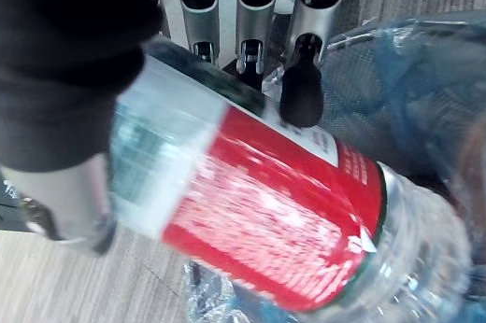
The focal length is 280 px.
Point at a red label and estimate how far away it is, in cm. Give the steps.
Location: (284, 220)
Edges: (200, 166), (366, 253)
Size in pixels = √((366 - 200)² + (253 - 166)²) = 187 px
True size ≈ 5.6 cm
Depth = focal length × true size / size in pixels = 280 × 5.6 / 187 = 8.4 cm
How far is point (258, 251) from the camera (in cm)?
8.6
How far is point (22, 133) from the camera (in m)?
0.062
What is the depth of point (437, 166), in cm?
18.1
